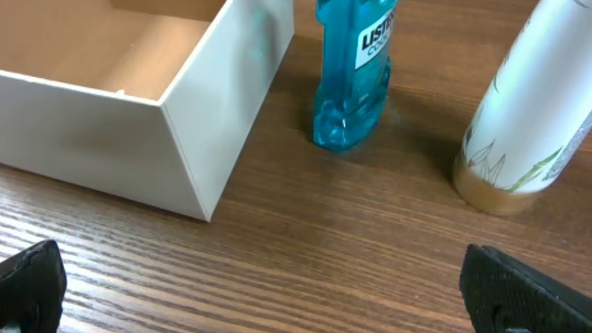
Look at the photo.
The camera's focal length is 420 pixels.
> What's the lateral misalignment of the blue mouthwash bottle seen at (363,23) relative to the jaws, in m? Return JSON. Positive means right.
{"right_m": 0.042}
> What's the lateral misalignment of the white tube seen at (565,62) relative to the jaws, in m? Return JSON. Count right as positive.
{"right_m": 0.113}
> Looking at the wrist camera feed, what's the up/down separation between the white tube seen at (565,62) and the gripper's pointing line, in m? Return JSON. Count down as positive.
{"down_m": -0.022}
> How far away along the pointing direction is the white tube seen at (565,62) from the gripper fingertips, in m? Return JSON.
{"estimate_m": 0.082}
> How far does the camera sit from the blue mouthwash bottle seen at (363,23), in m? Return JSON.
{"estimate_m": 0.199}
> vertical gripper-frame offset to the blue mouthwash bottle seen at (363,23), in m? Return JSON. Count down as positive.
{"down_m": -0.026}
